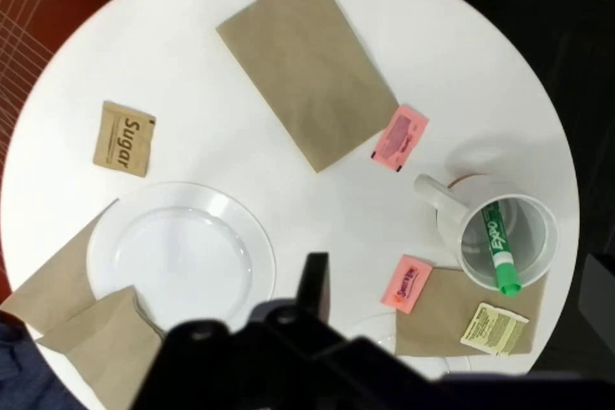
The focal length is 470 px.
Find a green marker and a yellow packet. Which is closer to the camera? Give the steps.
Green marker: pixel (501, 246), depth ≈ 41.6 cm
Yellow packet: pixel (495, 328), depth ≈ 54.3 cm
Depths: 41.6 < 54.3
Closer to the camera: green marker
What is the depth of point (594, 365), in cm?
147.8
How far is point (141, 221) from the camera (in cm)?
46.8
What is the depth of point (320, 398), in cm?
9.6
